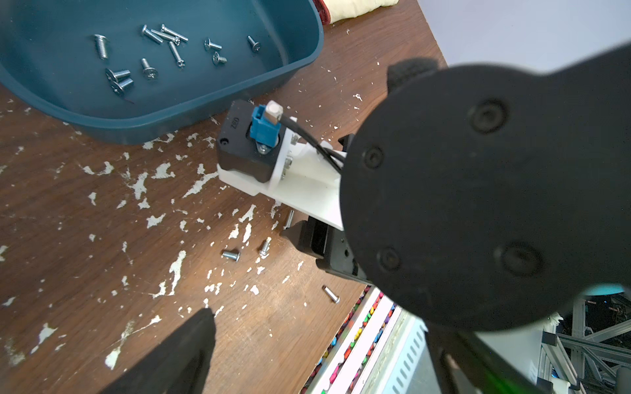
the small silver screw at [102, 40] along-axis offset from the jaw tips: 15.6 centimetres
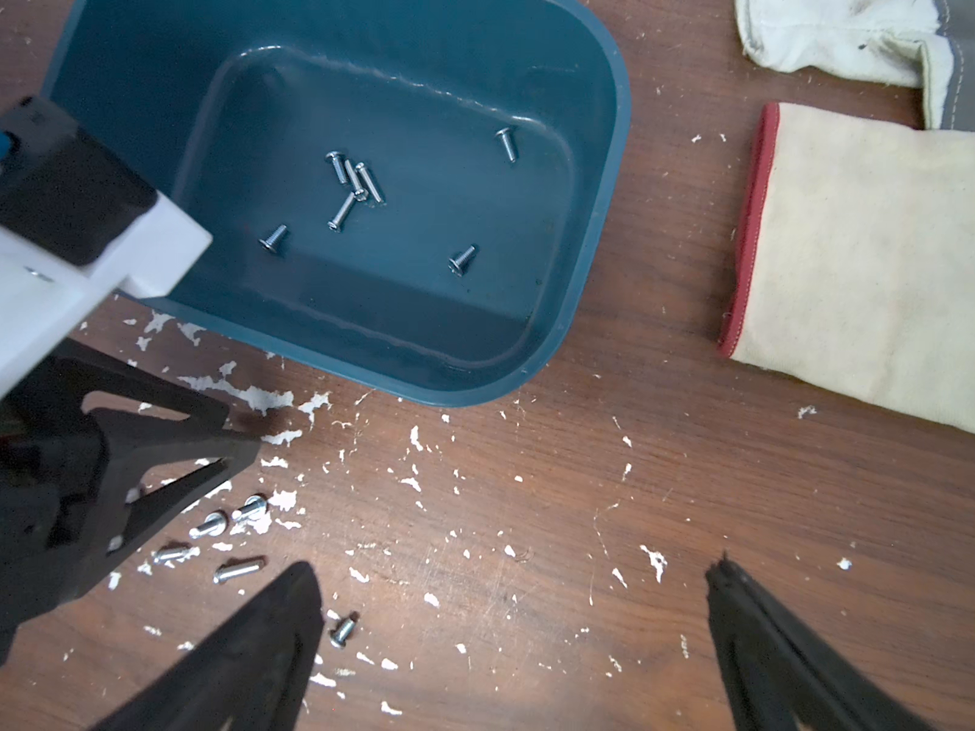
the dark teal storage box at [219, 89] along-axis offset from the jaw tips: 21.3 centimetres
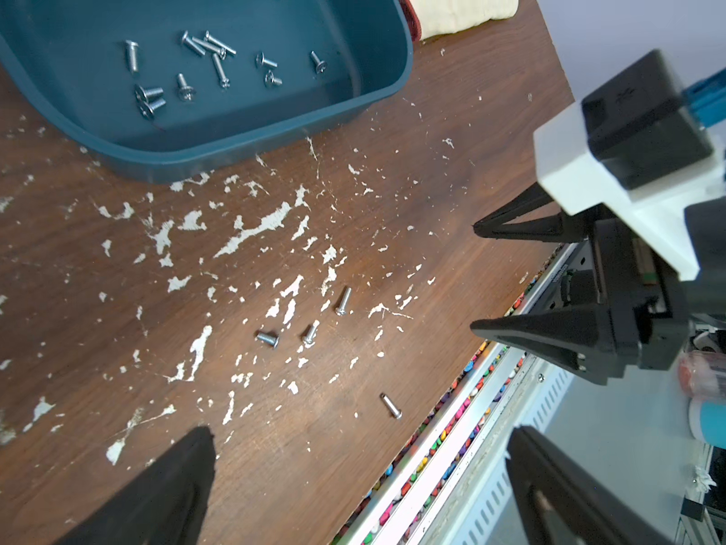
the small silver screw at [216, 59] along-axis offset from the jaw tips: 20.5 centimetres
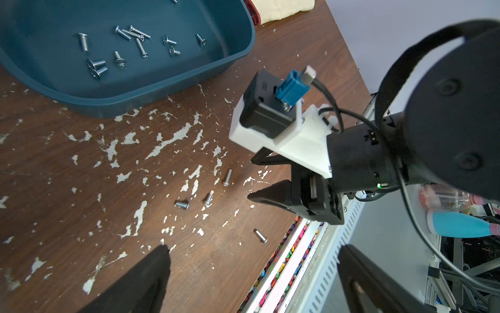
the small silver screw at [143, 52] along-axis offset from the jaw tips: 18.6 centimetres
